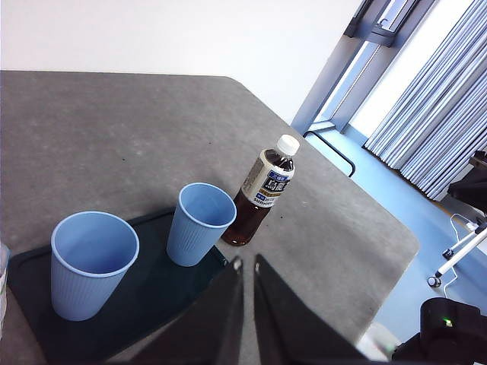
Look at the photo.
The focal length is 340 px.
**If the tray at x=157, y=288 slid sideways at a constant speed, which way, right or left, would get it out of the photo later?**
Right

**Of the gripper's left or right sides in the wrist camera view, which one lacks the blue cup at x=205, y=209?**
Right

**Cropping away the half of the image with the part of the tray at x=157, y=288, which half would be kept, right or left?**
Right

